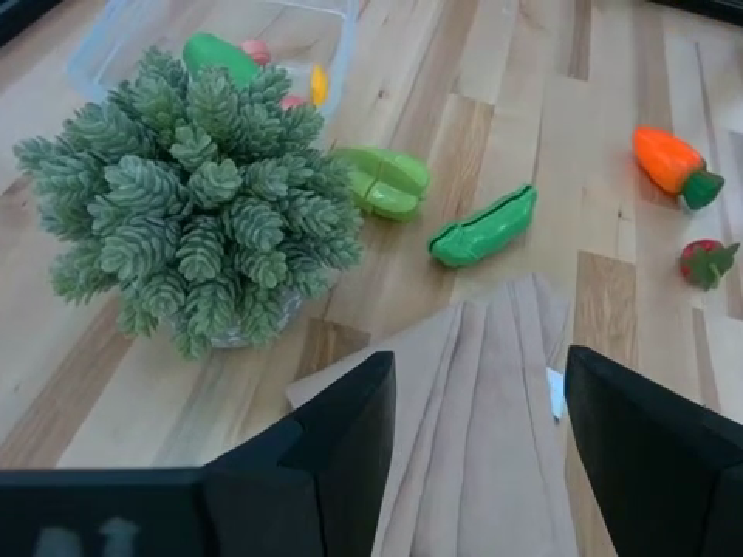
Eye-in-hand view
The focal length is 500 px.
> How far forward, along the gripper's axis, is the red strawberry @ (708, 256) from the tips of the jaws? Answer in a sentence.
The forward offset of the red strawberry @ (708, 256) from the gripper's fingertips along the tool axis is 256 mm.
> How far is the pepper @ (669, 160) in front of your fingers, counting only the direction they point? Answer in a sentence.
Projected onto the approach axis, the distance from the fingertips to the pepper @ (669, 160) comes to 330 mm.
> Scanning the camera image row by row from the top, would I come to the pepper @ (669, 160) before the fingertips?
Yes.
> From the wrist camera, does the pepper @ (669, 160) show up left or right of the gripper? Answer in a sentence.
For alignment with the pepper @ (669, 160), the direction of travel is right.
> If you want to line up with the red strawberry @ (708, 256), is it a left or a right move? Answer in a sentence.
To center on the red strawberry @ (708, 256), the arm must translate right.
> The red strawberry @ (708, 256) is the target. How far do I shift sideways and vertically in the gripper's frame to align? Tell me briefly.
Move the gripper 192 mm right and 51 mm down.
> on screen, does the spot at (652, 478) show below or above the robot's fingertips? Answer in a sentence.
In the photo, the spot at (652, 478) is below the robot's fingertips.
